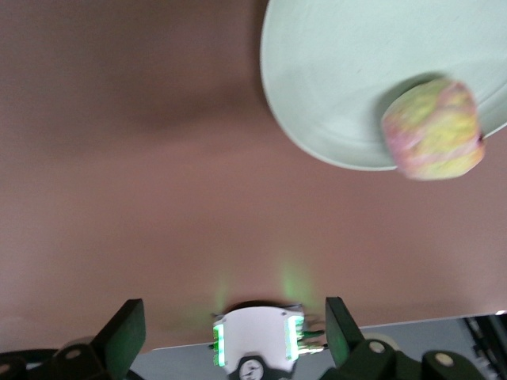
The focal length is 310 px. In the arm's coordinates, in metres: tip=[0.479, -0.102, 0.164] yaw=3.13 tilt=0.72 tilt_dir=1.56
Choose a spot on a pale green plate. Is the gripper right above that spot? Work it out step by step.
Pale green plate: pixel (333, 88)
Where the gripper would land: (241, 120)
Offset right in the image ≈ 0.078 m
Offset up in the image ≈ 0.032 m
Image right, in the arm's axes = (cos(yaw), sin(yaw)) = (cos(3.13), sin(3.13)) = (-1.000, 0.012)
Image up, in the arm's axes = (-sin(yaw), cos(yaw)) = (-0.012, -1.000)
Move = offset right * image right + offset up * image up = 0.078 * (-1.000, 0.012) + 0.032 * (-0.012, -1.000) = (-0.078, -0.031) m
Goal = tip + move = (0.479, -0.102) + (-0.078, -0.031) = (0.401, -0.133) m
Distance to move = sqrt((-0.078)^2 + (-0.031)^2) = 0.084 m
Lined up (within 0.02 m)? 0.084 >= 0.02, so no
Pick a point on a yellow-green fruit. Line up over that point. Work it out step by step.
Yellow-green fruit: pixel (432, 127)
Where the gripper would land: (241, 120)
Offset right in the image ≈ 0.140 m
Offset up in the image ≈ 0.031 m, ignoring height (the point only appears below the landing spot because of the viewpoint)
Image right, in the arm's axes = (cos(yaw), sin(yaw)) = (cos(3.13), sin(3.13)) = (-1.000, 0.012)
Image up, in the arm's axes = (-sin(yaw), cos(yaw)) = (-0.012, -1.000)
Move = offset right * image right + offset up * image up = 0.140 * (-1.000, 0.012) + 0.031 * (-0.012, -1.000) = (-0.140, -0.029) m
Goal = tip + move = (0.479, -0.102) + (-0.140, -0.029) = (0.339, -0.131) m
Distance to move = sqrt((-0.140)^2 + (-0.029)^2) = 0.143 m
Lined up before the move (within 0.02 m)? 0.143 >= 0.02, so no
